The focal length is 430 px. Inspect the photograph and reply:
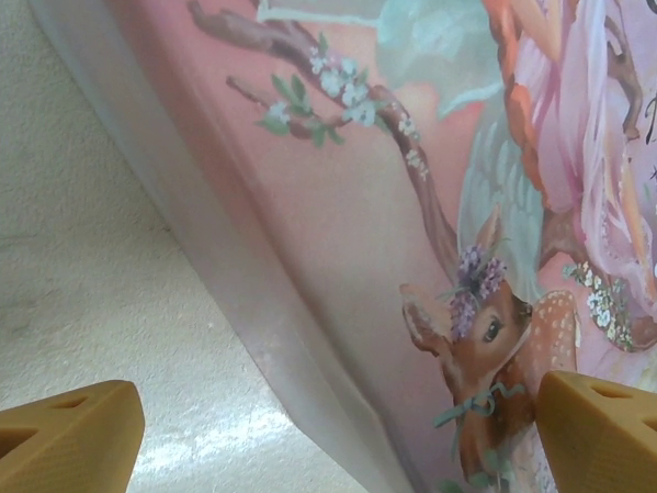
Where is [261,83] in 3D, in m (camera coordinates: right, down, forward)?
(-0.009, -0.021, 0.054)

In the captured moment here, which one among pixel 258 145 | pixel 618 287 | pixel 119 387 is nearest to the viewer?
pixel 258 145

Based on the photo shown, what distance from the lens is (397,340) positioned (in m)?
0.069

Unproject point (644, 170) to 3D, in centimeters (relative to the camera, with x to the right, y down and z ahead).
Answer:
(8.6, -2.0, 11.5)

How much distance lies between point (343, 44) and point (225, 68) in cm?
1.8

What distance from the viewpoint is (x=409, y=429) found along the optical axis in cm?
7.2

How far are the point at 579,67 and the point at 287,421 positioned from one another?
0.465 feet

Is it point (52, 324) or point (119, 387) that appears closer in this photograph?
point (119, 387)

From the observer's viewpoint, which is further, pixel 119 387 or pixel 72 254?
pixel 72 254

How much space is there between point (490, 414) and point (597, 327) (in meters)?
0.041

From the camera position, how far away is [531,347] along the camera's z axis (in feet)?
0.292

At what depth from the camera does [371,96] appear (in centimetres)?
6.3

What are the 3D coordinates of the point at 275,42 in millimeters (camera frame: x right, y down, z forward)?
(-7, -26, 55)

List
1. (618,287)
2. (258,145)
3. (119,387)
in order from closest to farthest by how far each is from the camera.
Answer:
1. (258,145)
2. (119,387)
3. (618,287)

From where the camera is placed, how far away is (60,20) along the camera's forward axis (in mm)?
111

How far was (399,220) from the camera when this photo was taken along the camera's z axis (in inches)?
2.67

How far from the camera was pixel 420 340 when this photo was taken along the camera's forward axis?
0.072m

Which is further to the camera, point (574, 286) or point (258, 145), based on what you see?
point (574, 286)

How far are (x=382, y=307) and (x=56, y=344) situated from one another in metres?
0.099

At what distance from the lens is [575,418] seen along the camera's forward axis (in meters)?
0.080

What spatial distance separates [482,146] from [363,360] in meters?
0.043

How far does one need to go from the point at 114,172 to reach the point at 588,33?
0.414 ft

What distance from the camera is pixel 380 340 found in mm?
67
